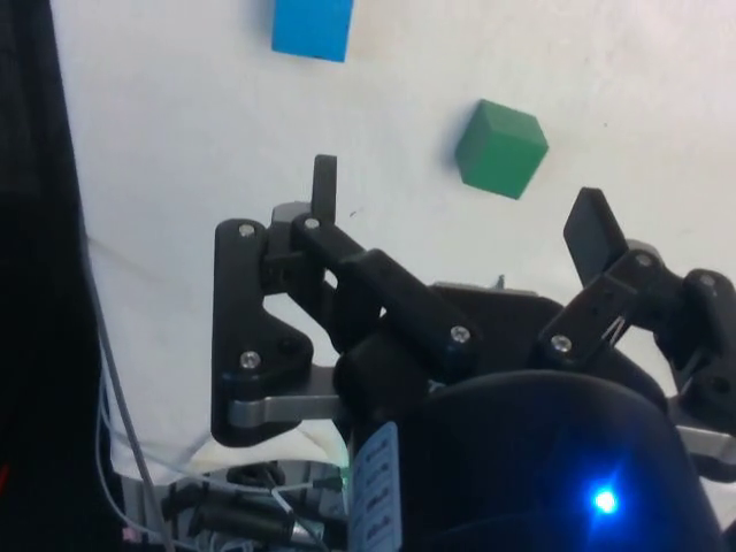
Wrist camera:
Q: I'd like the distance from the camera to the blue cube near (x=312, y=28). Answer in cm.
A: Looks like 46.0cm.
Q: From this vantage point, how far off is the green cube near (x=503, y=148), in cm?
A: Maybe 51.8cm.
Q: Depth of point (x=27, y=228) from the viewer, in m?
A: Its depth is about 1.436m.
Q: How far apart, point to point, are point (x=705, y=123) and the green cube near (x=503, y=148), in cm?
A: It comes to 18.2cm.
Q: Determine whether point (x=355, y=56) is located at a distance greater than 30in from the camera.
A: no
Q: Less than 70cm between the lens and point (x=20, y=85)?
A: no
